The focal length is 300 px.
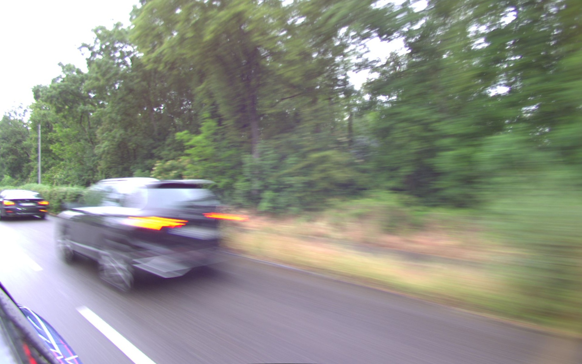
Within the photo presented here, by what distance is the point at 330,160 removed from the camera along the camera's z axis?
14074 mm

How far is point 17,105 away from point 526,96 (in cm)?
8042

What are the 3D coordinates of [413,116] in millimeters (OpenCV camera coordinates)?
(5250, -2575, 12499)

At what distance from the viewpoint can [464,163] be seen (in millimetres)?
10373

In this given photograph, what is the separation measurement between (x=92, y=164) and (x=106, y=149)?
930cm

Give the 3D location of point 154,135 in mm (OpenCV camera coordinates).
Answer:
(-14441, -4836, 33069)

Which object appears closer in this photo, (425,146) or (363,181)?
(425,146)

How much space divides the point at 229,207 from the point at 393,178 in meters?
12.2

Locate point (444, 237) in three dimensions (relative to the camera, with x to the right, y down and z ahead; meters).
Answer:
(4.99, 1.75, 9.56)

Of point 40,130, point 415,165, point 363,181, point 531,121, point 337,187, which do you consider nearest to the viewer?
point 531,121

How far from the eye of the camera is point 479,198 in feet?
34.3

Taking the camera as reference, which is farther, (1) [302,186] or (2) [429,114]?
(1) [302,186]

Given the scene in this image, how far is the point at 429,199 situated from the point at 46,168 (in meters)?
55.0

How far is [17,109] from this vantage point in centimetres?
6007

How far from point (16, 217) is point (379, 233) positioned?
1528 centimetres

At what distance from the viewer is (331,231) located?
10474 mm

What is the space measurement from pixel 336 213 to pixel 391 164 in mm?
4052

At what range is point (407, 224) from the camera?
9977 mm

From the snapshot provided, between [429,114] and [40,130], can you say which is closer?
[429,114]

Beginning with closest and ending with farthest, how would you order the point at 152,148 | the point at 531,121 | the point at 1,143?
the point at 531,121, the point at 152,148, the point at 1,143

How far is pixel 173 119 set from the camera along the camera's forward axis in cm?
3027

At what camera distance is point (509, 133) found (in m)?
8.92

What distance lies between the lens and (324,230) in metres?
10.5
